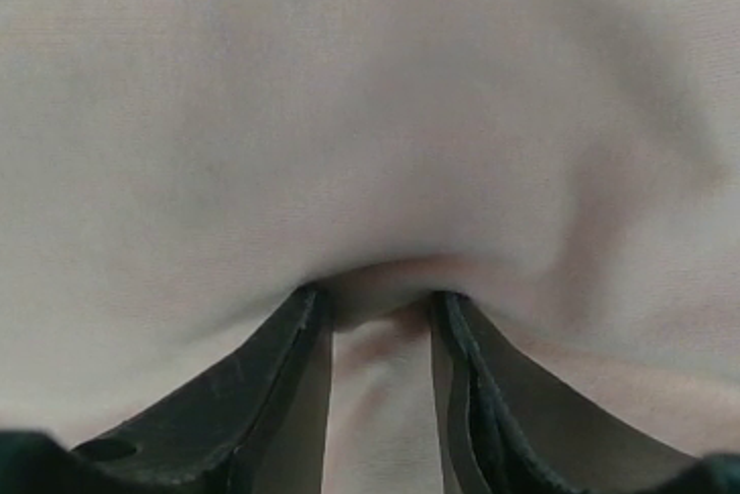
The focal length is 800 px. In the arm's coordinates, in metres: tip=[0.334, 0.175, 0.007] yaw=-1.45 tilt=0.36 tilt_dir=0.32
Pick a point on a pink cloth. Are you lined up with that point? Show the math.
Pink cloth: pixel (141, 19)
Going straight down, the gripper lands at: (378, 301)
Error right in the picture: about -0.037 m
Error up in the picture: about 0.054 m
Picture right, in the arm's axes = (cos(yaw), sin(yaw)) = (cos(-1.45), sin(-1.45)) = (0.121, -0.993)
Picture up, in the arm's axes = (-sin(yaw), cos(yaw)) = (0.993, 0.121)
Move = error right * picture right + error up * picture up = -0.037 * (0.121, -0.993) + 0.054 * (0.993, 0.121) = (0.049, 0.043) m
Goal = tip + move = (0.334, 0.175) + (0.049, 0.043) = (0.383, 0.218) m
Distance to move = sqrt(0.049^2 + 0.043^2) = 0.065 m
Lined up (within 0.02 m)? 0.065 >= 0.02, so no
